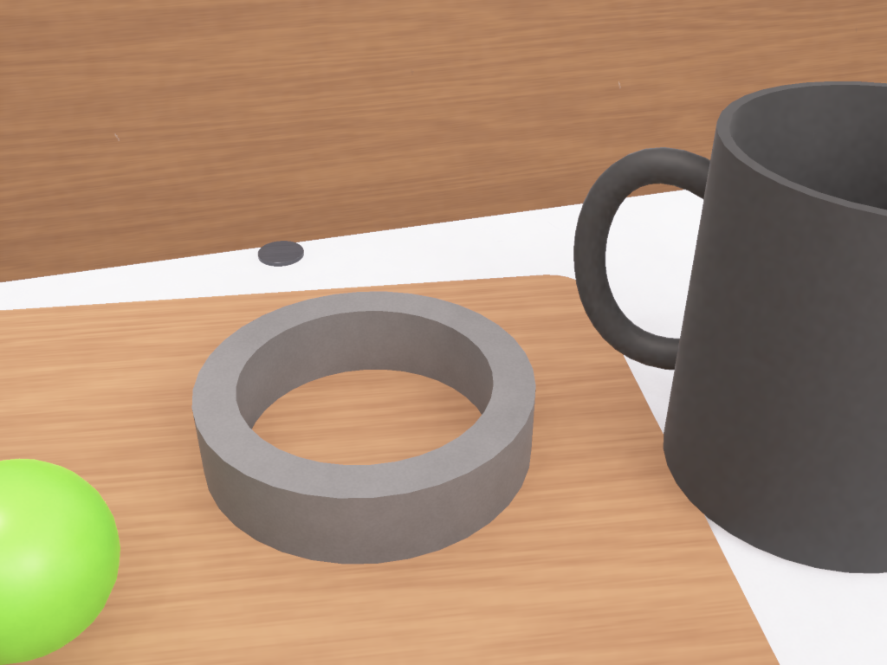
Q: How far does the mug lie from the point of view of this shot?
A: 8.7 inches
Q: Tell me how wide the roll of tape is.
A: 3.7 inches
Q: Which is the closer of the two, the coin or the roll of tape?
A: The roll of tape
